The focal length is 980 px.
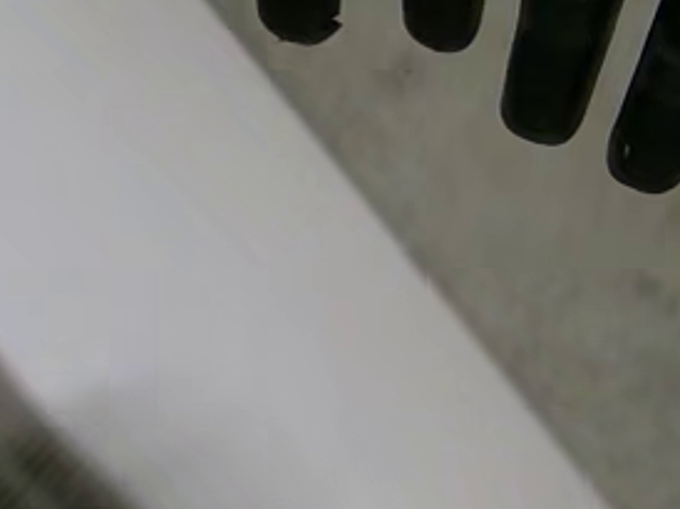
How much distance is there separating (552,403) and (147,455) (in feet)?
1.223

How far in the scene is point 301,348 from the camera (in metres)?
0.469

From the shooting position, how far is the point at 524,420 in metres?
0.625

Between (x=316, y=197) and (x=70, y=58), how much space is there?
0.591 feet

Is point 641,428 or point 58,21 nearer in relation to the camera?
point 58,21

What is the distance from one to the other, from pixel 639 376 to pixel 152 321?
35.1cm

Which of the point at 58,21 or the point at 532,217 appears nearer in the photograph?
the point at 58,21

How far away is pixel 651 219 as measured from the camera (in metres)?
0.607

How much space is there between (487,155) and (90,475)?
15.67 inches

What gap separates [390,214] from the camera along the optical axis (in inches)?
26.35

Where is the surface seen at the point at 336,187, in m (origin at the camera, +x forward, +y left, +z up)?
(0.649, 0.004, 0.042)

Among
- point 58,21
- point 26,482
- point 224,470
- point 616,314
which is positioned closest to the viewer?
point 26,482

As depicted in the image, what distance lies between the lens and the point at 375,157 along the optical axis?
0.669m

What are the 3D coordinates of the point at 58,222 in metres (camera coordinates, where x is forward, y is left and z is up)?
(0.389, 0.113, 0.013)

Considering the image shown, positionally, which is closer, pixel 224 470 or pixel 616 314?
pixel 224 470

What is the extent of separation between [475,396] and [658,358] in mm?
118

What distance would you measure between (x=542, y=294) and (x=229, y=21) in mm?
283

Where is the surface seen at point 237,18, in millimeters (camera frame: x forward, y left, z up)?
(694, 72, 160)

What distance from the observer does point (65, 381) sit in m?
0.329

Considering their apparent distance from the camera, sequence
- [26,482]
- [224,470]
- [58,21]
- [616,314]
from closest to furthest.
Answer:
1. [26,482]
2. [224,470]
3. [58,21]
4. [616,314]

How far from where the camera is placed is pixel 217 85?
0.610m

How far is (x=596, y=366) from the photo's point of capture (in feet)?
2.068

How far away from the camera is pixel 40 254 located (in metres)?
0.366
